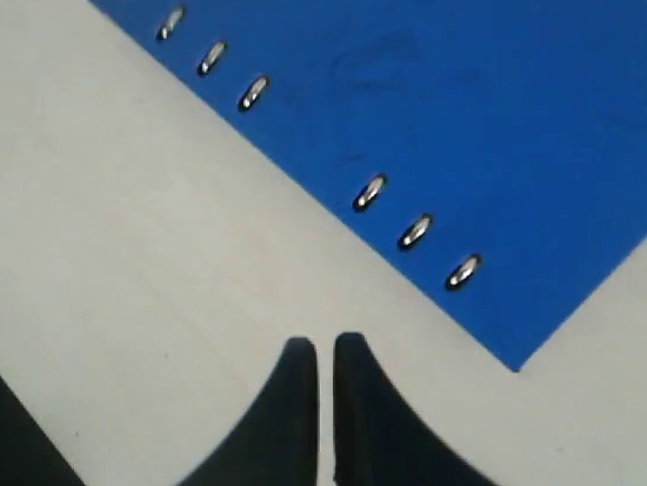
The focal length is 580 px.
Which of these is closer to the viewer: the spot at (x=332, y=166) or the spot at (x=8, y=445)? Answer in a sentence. Comparing how far the spot at (x=332, y=166) and the spot at (x=8, y=445) are from the camera, the nearer is the spot at (x=332, y=166).
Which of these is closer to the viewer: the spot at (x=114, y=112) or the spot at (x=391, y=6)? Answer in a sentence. Comparing how far the spot at (x=114, y=112) and the spot at (x=391, y=6) are from the camera, the nearer is the spot at (x=391, y=6).
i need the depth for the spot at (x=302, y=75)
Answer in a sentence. Measured from the camera, the spot at (x=302, y=75) is 199 millimeters away.
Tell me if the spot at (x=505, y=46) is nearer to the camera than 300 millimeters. yes
